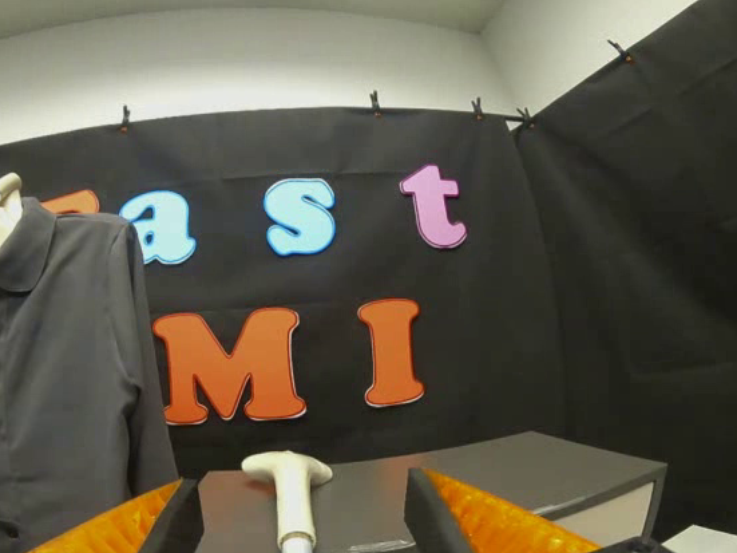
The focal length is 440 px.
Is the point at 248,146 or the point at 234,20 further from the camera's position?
the point at 234,20

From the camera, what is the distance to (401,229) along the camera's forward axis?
1.292 metres

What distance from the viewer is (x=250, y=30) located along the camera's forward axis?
205.5 cm

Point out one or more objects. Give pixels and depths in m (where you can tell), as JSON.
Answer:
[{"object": "garment steamer", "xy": [289, 500]}, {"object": "grey shirt", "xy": [12, 382], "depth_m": 0.364}]

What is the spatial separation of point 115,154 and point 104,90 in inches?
37.40

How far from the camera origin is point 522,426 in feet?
3.973

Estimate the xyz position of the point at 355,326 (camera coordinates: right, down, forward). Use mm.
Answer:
(-34, 152, 1177)

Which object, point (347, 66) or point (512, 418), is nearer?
point (512, 418)

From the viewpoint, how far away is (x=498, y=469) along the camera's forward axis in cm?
52.7

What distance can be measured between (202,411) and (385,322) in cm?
56.4

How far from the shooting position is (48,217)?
445 mm

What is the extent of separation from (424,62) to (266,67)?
36.28 inches

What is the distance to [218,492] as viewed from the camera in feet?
1.615

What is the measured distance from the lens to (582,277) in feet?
4.176

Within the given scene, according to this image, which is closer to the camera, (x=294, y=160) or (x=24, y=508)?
(x=24, y=508)

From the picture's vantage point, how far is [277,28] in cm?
210.4

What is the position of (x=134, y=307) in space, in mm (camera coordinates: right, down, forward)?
(-261, 37, 441)

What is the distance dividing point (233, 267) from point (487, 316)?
752 mm
